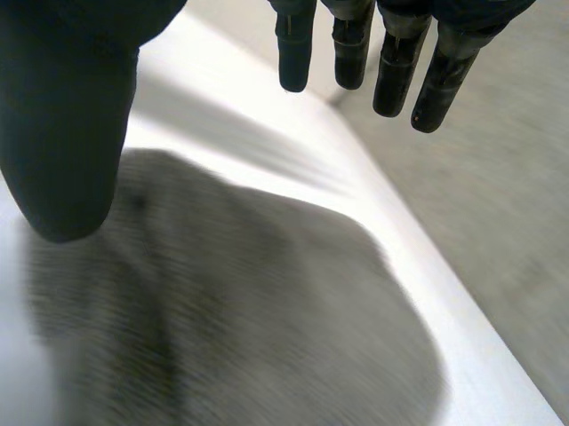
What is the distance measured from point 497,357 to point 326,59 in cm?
68.9

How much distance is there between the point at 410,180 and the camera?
751mm

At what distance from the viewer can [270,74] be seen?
0.73m

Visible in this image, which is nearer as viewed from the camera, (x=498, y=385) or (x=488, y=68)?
(x=498, y=385)

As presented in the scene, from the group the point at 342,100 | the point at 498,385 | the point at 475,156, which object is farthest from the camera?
the point at 342,100

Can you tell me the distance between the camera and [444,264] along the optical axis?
0.65 m

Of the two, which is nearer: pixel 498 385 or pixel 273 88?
pixel 498 385

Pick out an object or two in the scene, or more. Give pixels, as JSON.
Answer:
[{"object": "towel", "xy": [249, 311]}]

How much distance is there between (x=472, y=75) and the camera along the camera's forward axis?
0.70m

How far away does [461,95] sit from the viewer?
2.317ft

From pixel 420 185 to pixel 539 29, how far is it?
0.34 metres

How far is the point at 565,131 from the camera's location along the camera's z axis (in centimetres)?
57.6

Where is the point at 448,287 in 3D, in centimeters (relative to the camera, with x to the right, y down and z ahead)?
(28.4, 13.3, 59.3)

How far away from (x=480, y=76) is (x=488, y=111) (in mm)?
79

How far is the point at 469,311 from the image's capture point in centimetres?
57.6

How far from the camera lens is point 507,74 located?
65.4 cm

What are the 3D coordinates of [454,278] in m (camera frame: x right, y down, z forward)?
(0.316, 0.125, 0.635)

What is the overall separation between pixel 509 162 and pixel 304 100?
0.42 m
